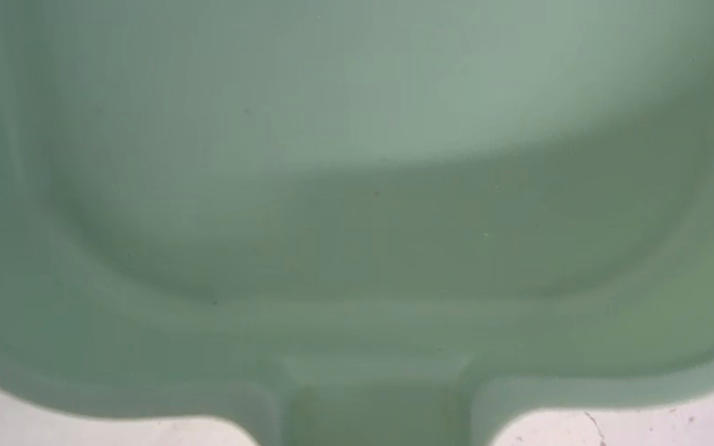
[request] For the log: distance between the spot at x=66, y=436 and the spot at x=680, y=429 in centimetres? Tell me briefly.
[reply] They're about 18.5 cm apart.
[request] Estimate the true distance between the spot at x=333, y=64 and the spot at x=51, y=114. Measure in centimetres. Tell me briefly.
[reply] About 4.9 cm.
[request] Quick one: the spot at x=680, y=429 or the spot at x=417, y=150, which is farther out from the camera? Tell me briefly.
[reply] My answer is the spot at x=680, y=429.
